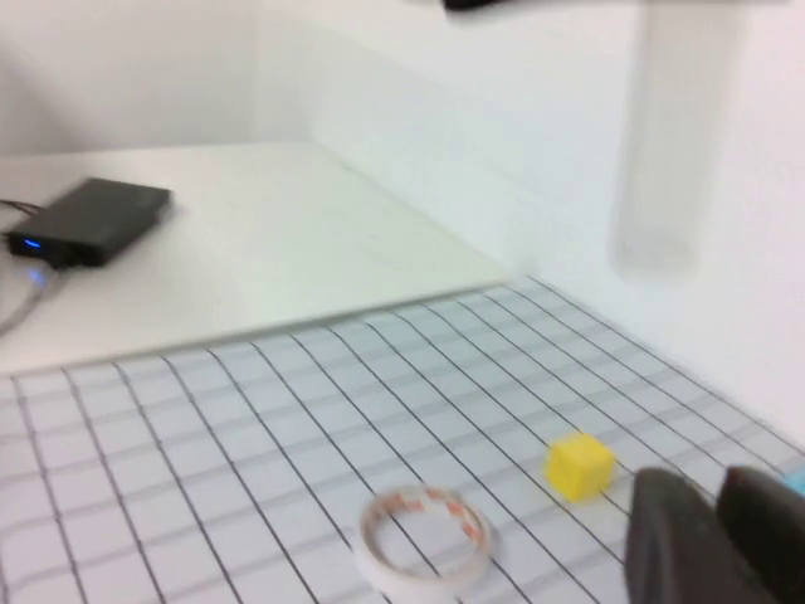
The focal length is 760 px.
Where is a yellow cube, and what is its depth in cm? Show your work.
Pixel: (580, 468)
Edge pixels: (552, 444), (605, 488)
Span in the image = sqrt((605 - 552)**2 + (488 - 444)**2) = 69 px
Physical span ~ 5.1 cm
Distance = focal length * physical span / span in the image = 760 * 5.1 / 69 = 56.2 cm
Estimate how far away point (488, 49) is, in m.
0.927
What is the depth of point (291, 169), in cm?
118.9
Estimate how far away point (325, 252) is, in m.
0.947
